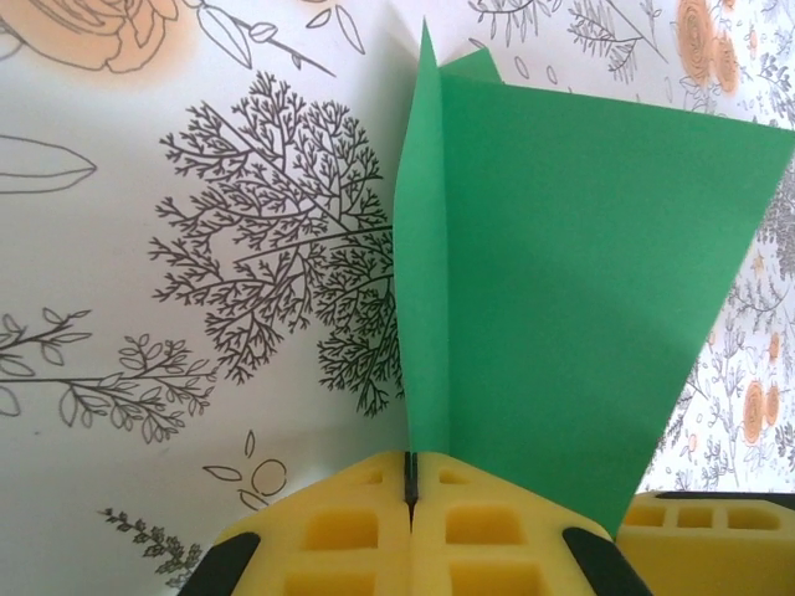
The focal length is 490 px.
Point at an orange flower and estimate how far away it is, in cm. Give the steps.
Pixel: (754, 396)
Edge pixels: (751, 443), (756, 382)
Size in the image = √((756 − 751)² + (443 − 382)²) = 61 px
Real size ≈ 3.8 cm
Distance = focal length × real size / size in the image = 490 × 3.8 / 61 = 30.5 cm
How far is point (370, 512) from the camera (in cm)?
6.9
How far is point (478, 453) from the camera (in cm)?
11.5
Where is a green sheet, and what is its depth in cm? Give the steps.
Pixel: (575, 229)
Edge pixels: (395, 248), (705, 333)
Size in the image = √((705 − 395)² + (333 − 248)²) = 321 px
Real size ≈ 6.4 cm
Distance = focal length × real size / size in the image = 490 × 6.4 / 321 = 9.8 cm
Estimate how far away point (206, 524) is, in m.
0.088
